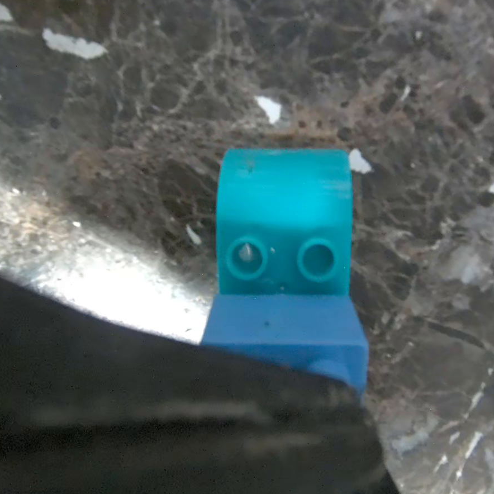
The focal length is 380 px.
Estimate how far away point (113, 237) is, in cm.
11.2
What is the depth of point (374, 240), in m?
0.108
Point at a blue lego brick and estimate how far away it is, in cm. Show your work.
Position in the image: (285, 210)
Edge pixels: (216, 221), (352, 222)
Size in the image = √((352 - 216)² + (222 - 221)²) = 136 px
Real size ≈ 3.1 cm
Distance = focal length · real size / size in the image = 380 · 3.1 / 136 = 8.7 cm
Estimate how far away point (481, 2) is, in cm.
10.0
